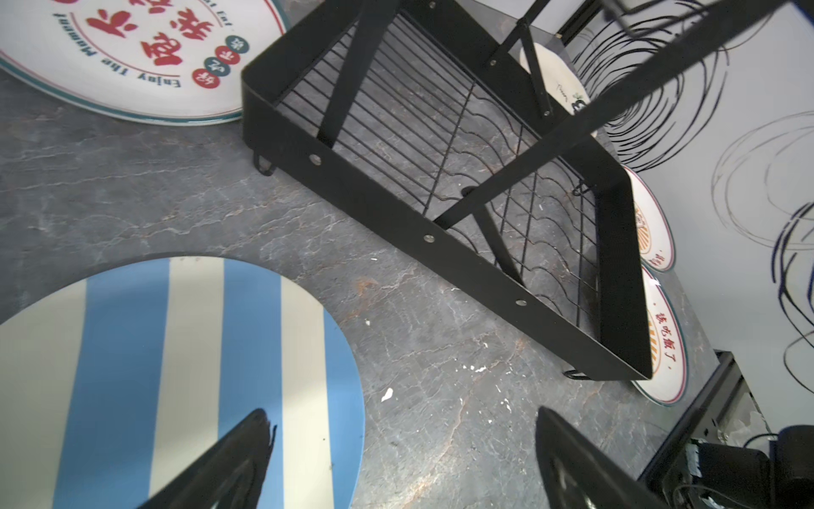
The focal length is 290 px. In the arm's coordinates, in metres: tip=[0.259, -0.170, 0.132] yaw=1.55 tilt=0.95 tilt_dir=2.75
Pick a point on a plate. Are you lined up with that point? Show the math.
Plate: at (140, 361)
Going straight down, the gripper lands at: (318, 403)
Offset right in the image: about -0.103 m
Offset up in the image: about 0.024 m
Image right, in the arm's axes = (cos(yaw), sin(yaw)) = (cos(1.55), sin(1.55)) = (0.021, 1.000)
Image up, in the arm's axes = (-sin(yaw), cos(yaw)) = (-1.000, 0.021)
Move = offset right * image right + offset up * image up = -0.103 * (0.021, 1.000) + 0.024 * (-1.000, 0.021) = (-0.026, -0.102) m
Goal = tip + move = (0.259, -0.170) + (-0.026, -0.102) = (0.233, -0.272) m
Distance to move = sqrt((-0.026)^2 + (-0.102)^2) = 0.105 m
Lined up (within 0.02 m)? 0.105 >= 0.02, so no
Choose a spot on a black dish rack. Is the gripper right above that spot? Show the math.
Black dish rack: at (397, 110)
Going straight down, the gripper lands at: (318, 403)
Offset right in the image: about 0.053 m
Offset up in the image: about 0.272 m
Image right, in the arm's axes = (cos(yaw), sin(yaw)) = (cos(1.55), sin(1.55)) = (0.021, 1.000)
Image up, in the arm's axes = (-sin(yaw), cos(yaw)) = (-1.000, 0.021)
Move = offset right * image right + offset up * image up = 0.053 * (0.021, 1.000) + 0.272 * (-1.000, 0.021) = (-0.271, 0.059) m
Goal = tip + move = (0.259, -0.170) + (-0.271, 0.059) = (-0.012, -0.111) m
Distance to move = sqrt((-0.271)^2 + 0.059^2) = 0.277 m
Lined up (within 0.02 m)? 0.277 >= 0.02, so no
